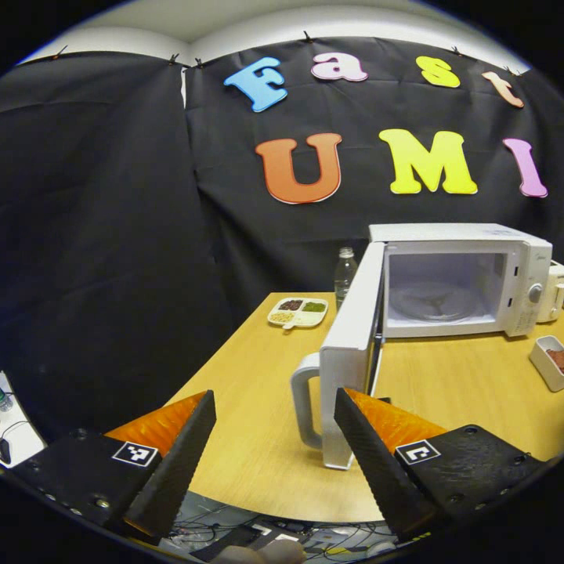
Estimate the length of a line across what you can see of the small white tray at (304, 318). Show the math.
Actual span ≈ 15.7 cm
Edge pixels: (269, 312), (326, 312)
Span in pixels = 326 - 269 = 57 px
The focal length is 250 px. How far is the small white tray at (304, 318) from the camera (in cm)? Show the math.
Distance = focal length × actual span / span in pixels = 250 × 15.7 / 57 = 68.9 cm
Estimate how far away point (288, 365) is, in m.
0.472
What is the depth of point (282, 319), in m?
0.648
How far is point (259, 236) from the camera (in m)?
0.874
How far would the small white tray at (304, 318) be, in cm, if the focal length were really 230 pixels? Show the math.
Distance = focal length × actual span / span in pixels = 230 × 15.7 / 57 = 63.4 cm
